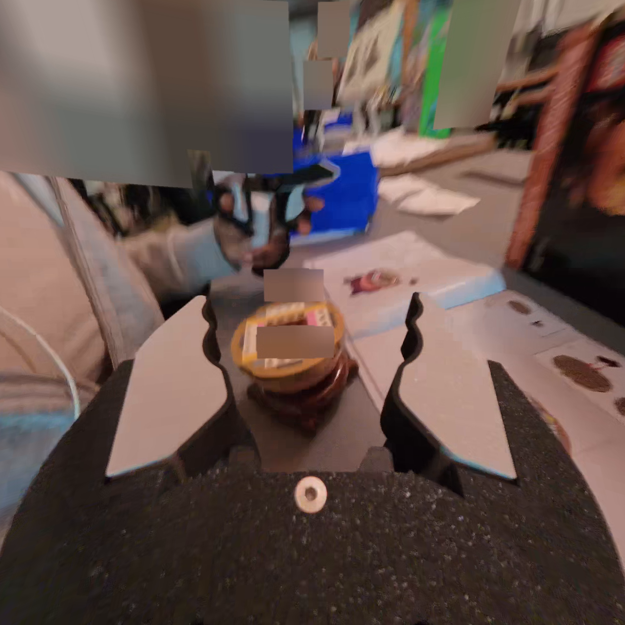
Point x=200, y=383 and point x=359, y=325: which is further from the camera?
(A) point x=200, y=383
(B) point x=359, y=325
(B)

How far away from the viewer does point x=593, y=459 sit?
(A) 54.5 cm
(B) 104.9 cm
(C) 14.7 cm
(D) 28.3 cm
(C)

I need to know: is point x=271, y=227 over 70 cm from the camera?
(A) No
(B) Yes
(A)

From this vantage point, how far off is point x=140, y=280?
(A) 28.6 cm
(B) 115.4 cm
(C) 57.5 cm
(A)

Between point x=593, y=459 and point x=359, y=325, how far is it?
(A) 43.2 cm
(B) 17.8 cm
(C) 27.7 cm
(B)

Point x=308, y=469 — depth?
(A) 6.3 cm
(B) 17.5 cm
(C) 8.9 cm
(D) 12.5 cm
(B)

